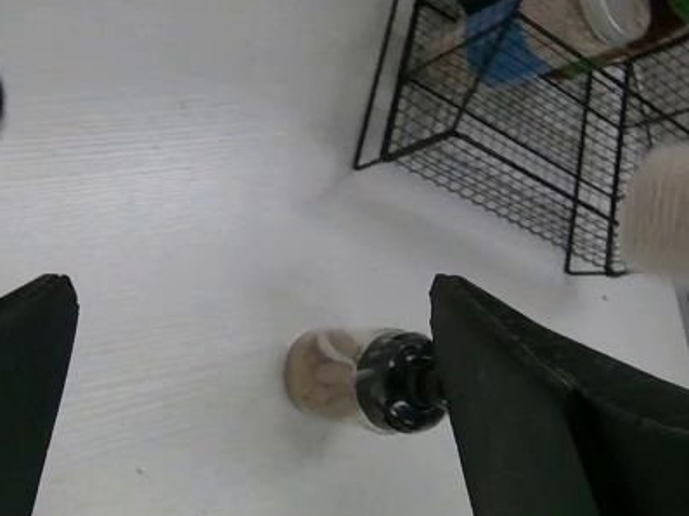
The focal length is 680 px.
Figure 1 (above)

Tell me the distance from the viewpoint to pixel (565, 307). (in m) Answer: roughly 0.638 metres
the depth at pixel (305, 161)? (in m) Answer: roughly 0.506 metres
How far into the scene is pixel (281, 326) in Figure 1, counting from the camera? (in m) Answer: roughly 0.479 metres
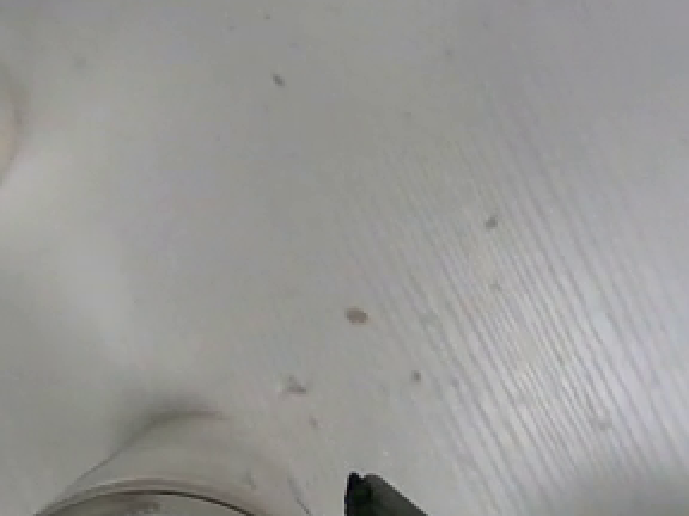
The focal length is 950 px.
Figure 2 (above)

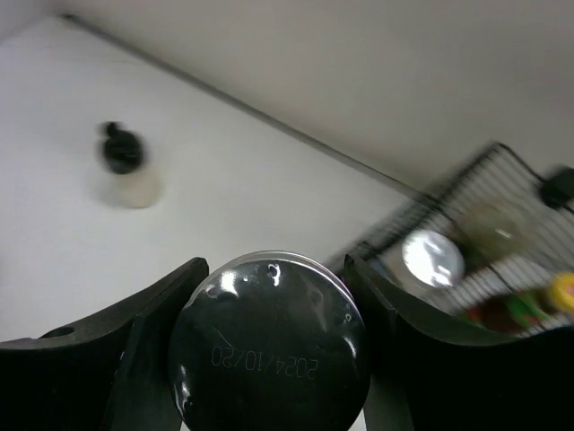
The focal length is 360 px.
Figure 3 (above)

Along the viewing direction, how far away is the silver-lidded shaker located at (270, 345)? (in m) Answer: roughly 0.099 metres
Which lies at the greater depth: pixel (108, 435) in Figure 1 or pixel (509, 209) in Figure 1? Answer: pixel (509, 209) in Figure 1
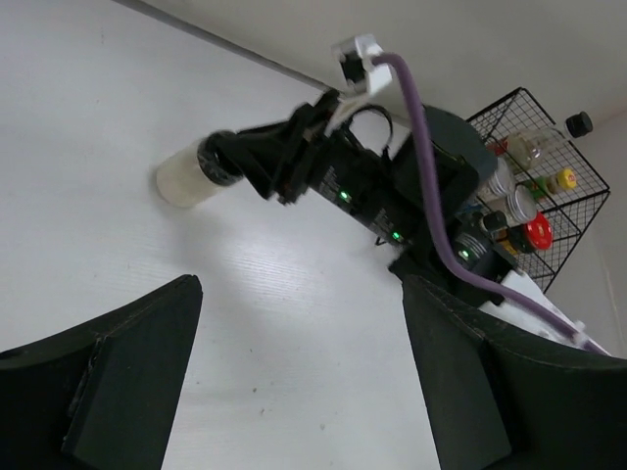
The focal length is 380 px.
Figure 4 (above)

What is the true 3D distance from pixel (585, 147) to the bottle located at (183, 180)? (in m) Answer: roughly 0.851 metres
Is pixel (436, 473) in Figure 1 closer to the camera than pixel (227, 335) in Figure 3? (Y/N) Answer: N
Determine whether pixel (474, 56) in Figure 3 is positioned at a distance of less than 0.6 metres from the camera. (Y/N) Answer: Y
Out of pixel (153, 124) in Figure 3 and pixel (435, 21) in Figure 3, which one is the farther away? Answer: pixel (153, 124) in Figure 3
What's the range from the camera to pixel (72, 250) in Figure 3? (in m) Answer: roughly 0.495 metres
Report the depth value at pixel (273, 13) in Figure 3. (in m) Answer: roughly 0.500 metres
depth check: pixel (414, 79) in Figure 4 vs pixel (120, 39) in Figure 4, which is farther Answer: pixel (414, 79) in Figure 4
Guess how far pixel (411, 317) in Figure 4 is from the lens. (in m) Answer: roughly 0.137 metres
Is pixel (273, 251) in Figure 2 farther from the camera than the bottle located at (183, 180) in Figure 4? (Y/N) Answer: N
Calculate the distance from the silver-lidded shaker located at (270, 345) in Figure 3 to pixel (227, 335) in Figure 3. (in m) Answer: roughly 0.012 metres
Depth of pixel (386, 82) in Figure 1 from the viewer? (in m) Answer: roughly 0.558 metres
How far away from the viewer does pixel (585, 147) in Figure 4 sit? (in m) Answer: roughly 0.833 metres
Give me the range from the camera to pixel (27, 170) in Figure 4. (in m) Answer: roughly 0.401 metres
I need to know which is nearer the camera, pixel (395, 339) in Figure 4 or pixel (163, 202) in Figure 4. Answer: pixel (163, 202) in Figure 4
